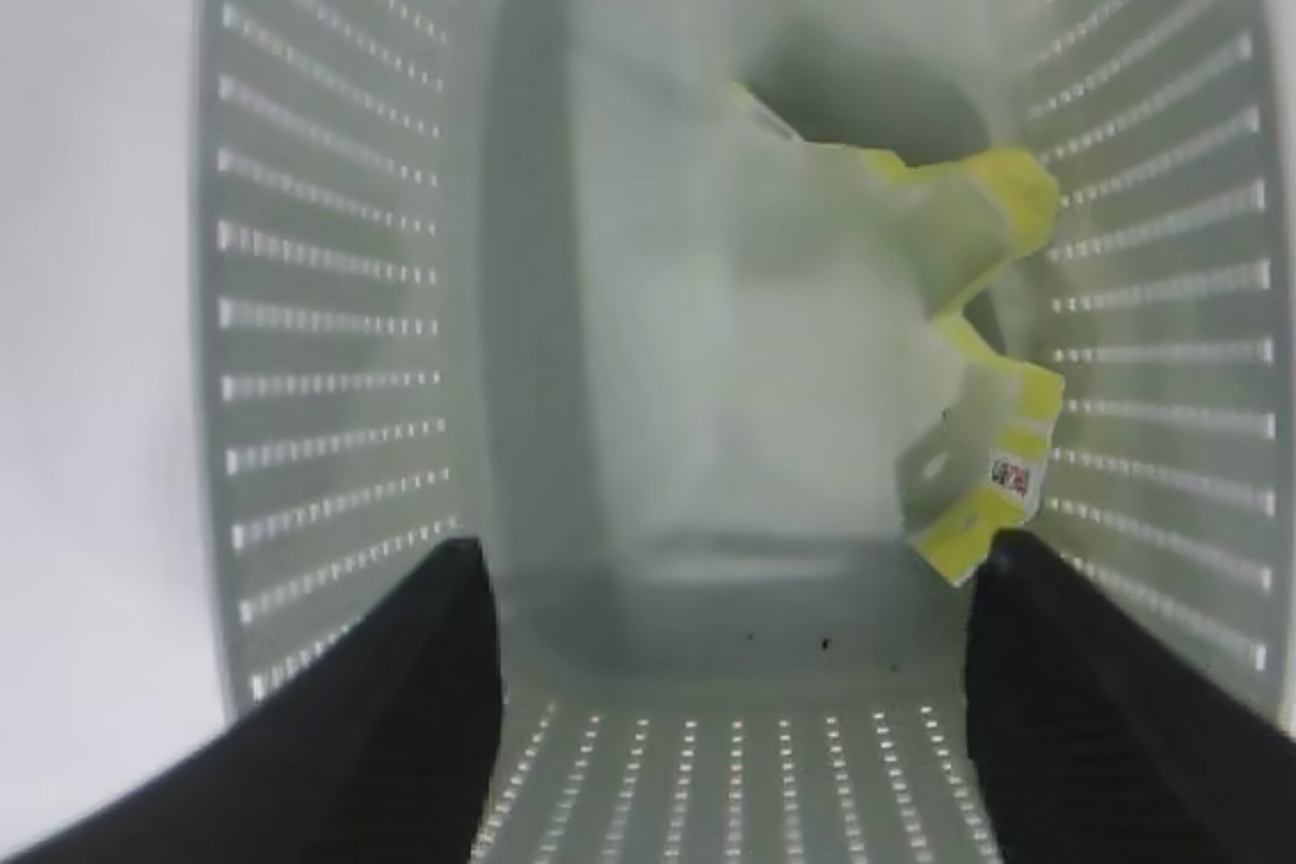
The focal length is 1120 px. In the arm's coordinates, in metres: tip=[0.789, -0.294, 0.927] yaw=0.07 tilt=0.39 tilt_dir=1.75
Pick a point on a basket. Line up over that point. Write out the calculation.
Basket: pixel (346, 284)
Going straight down, the gripper lands at: (737, 422)
Error right in the image ~ -0.074 m
Error up in the image ~ 0.030 m
Image right, in the arm's axes = (cos(yaw), sin(yaw)) = (cos(0.07), sin(0.07)) = (0.998, 0.070)
Image up, in the arm's axes = (-sin(yaw), cos(yaw)) = (-0.070, 0.998)
Move = error right * image right + error up * image up = -0.074 * (0.998, 0.070) + 0.030 * (-0.070, 0.998) = (-0.076, 0.025) m
New position = tip + move = (0.789, -0.294) + (-0.076, 0.025) = (0.713, -0.269) m
Length of the move = sqrt((-0.076)**2 + 0.025**2) = 0.080 m
Lined up before the move (within 0.02 m)? 0.080 >= 0.02, so no
